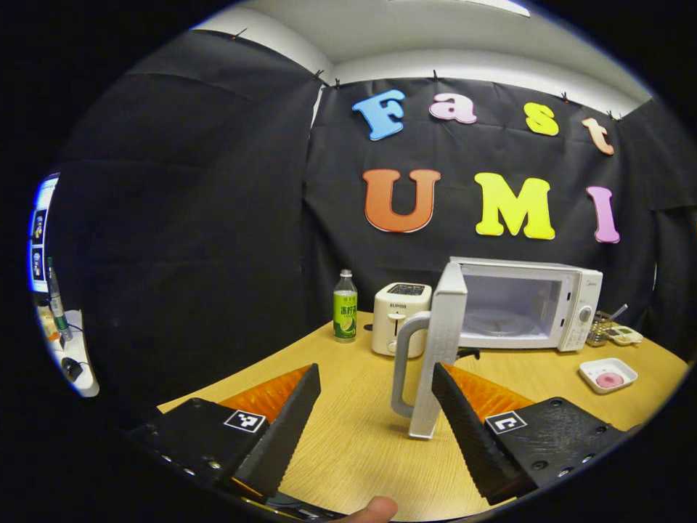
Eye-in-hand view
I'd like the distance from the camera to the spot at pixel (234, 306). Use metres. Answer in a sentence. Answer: In this image, the depth of the spot at pixel (234, 306) is roughly 0.764 m.
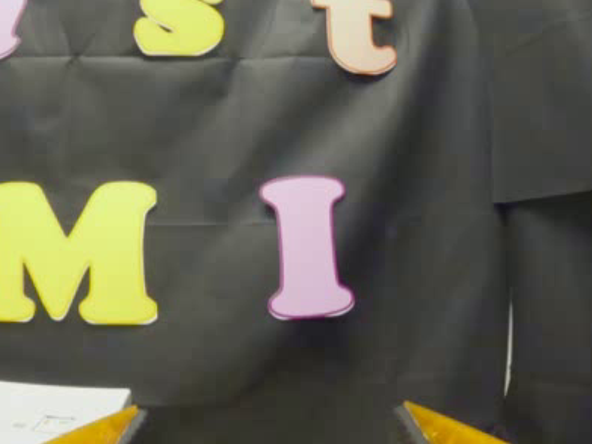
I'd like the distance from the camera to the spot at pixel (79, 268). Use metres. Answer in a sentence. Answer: In this image, the depth of the spot at pixel (79, 268) is roughly 0.827 m.
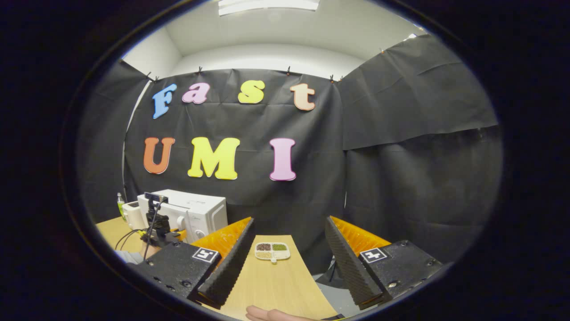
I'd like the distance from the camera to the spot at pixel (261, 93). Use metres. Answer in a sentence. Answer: In this image, the depth of the spot at pixel (261, 93) is roughly 0.932 m.
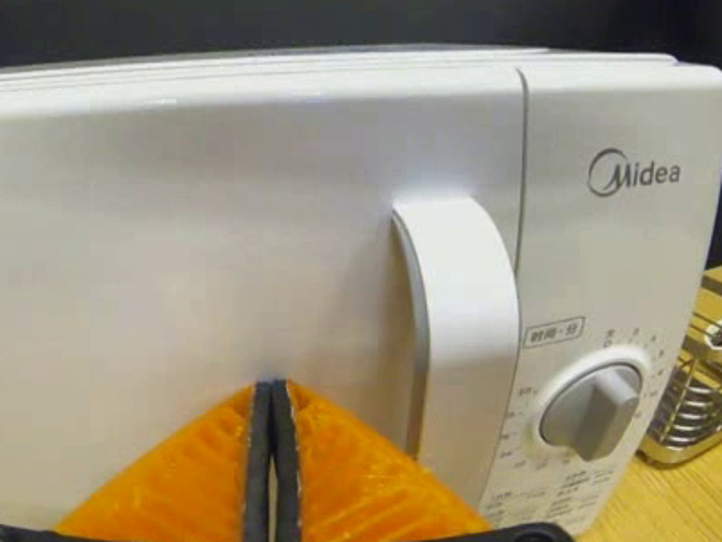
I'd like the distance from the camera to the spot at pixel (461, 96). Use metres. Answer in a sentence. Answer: In this image, the depth of the spot at pixel (461, 96) is roughly 0.124 m.
